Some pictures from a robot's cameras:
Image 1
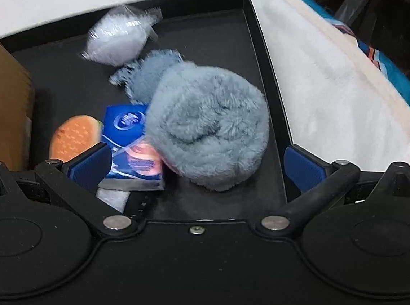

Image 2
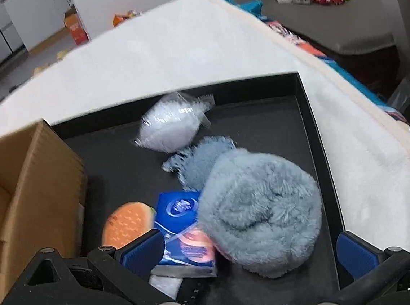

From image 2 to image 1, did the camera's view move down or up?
Down.

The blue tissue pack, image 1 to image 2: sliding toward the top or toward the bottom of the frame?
Toward the bottom.

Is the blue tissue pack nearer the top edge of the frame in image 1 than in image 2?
Yes.

